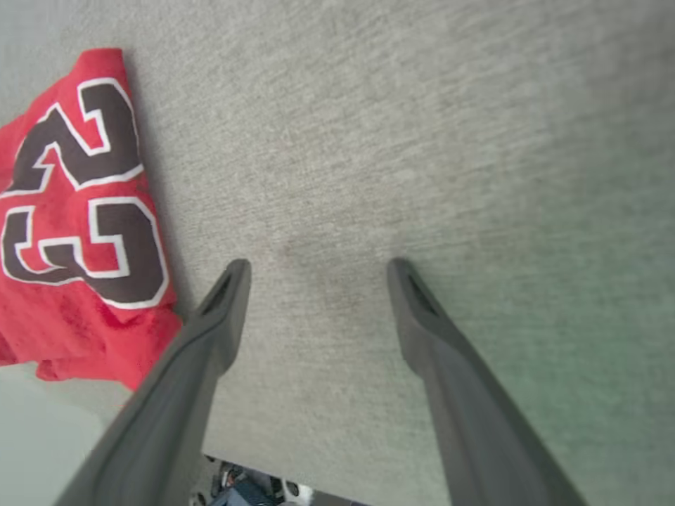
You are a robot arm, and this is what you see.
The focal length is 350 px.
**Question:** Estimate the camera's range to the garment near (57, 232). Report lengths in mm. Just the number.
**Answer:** 121

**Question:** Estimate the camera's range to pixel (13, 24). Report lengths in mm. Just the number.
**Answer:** 188

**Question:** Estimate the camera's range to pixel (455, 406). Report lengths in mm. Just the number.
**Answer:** 66

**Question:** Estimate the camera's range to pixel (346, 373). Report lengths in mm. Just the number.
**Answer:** 117

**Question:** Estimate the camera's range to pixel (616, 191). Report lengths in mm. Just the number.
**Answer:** 74

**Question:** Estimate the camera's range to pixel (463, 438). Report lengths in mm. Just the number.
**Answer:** 62

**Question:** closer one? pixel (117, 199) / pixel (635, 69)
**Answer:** pixel (635, 69)

